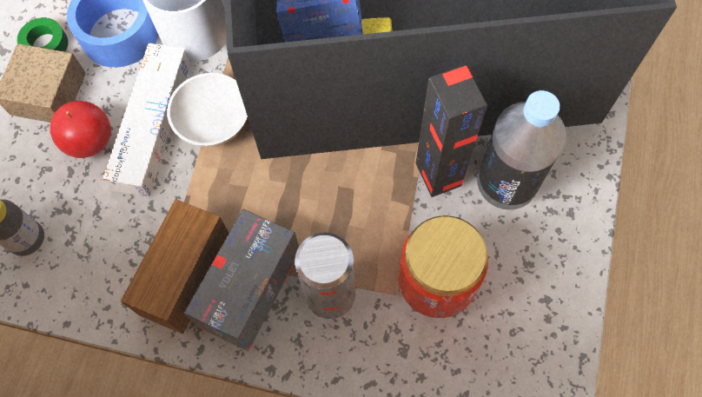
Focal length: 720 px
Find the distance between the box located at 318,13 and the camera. ~80.7 centimeters
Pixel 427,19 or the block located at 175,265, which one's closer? The block located at 175,265
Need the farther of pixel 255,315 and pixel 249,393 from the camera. Pixel 249,393
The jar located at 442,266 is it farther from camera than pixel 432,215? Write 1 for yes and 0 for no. 0
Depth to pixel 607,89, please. ~76.8 centimeters
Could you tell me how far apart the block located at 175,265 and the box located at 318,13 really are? ~31.9 centimeters
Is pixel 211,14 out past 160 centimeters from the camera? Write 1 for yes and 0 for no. 0
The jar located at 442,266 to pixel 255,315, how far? ~19.3 centimeters
